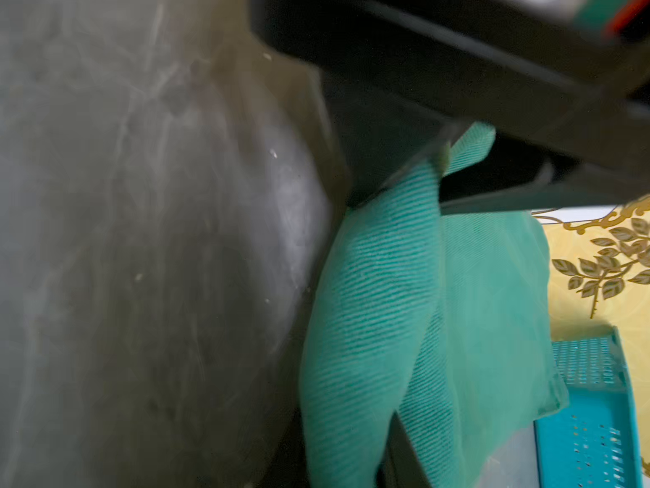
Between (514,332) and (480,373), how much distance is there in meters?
0.067

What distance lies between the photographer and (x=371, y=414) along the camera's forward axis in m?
0.069

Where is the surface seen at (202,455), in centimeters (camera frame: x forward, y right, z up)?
(7.7, -3.3, -5.2)

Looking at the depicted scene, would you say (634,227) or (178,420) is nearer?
(178,420)

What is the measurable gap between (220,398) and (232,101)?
8.2 cm

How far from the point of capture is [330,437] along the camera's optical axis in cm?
6.6

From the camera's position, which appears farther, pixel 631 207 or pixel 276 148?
pixel 631 207

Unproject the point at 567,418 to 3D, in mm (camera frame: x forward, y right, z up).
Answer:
(355, 317, -211)

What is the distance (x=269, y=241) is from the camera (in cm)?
9.6

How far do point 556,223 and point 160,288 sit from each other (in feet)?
1.972

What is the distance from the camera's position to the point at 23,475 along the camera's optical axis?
0.178 feet

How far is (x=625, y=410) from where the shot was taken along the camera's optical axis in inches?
12.29

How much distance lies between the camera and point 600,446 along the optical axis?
1.088ft

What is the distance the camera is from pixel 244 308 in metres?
0.088

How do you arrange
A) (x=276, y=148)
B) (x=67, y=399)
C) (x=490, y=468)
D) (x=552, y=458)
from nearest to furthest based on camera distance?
(x=67, y=399), (x=276, y=148), (x=490, y=468), (x=552, y=458)

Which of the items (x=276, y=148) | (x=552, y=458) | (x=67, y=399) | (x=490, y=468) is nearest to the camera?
(x=67, y=399)

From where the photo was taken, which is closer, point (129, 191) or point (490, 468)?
point (129, 191)

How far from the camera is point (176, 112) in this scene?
0.251 feet

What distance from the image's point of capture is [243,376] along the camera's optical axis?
87 mm

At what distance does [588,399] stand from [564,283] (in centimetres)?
22.2

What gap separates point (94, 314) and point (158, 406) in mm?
26

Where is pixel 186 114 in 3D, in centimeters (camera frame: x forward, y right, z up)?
(7.8, -3.7, 3.3)

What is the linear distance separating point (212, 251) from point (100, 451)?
1.83 inches
